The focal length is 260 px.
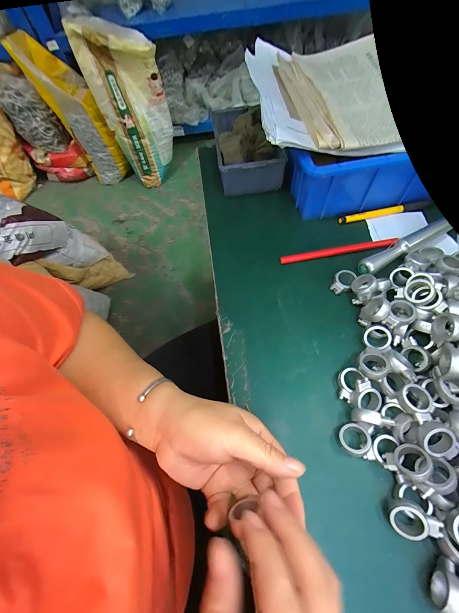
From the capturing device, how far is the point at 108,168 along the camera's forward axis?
1672 millimetres

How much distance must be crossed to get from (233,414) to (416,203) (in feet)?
1.22

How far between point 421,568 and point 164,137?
1698 mm

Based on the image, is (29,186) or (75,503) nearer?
(75,503)

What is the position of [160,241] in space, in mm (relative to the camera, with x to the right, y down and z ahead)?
(-358, -340, 1354)

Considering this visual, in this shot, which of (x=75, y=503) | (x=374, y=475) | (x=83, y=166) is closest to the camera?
(x=75, y=503)

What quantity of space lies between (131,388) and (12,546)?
111 mm

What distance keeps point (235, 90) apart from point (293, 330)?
1612 millimetres

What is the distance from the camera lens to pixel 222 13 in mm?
1122

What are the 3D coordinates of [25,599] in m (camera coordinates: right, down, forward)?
(-0.103, 0.148, 0.132)

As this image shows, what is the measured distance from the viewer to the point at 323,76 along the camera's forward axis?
1.078 ft

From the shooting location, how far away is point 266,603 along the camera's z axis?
0.12 meters

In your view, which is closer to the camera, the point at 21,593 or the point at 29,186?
the point at 21,593

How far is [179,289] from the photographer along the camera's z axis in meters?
1.21

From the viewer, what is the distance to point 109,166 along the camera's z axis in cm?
165.9

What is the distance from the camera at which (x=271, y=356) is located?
0.936 feet

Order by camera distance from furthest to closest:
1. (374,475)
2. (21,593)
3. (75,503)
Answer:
(374,475) > (75,503) > (21,593)

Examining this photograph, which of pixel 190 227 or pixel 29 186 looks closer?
pixel 190 227

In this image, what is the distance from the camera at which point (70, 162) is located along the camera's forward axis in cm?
177.0

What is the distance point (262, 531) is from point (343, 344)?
0.638 feet

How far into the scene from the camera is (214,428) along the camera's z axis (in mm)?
191

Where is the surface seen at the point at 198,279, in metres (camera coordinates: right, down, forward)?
(-0.141, -0.122, 1.192)

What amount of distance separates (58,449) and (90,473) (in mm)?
29
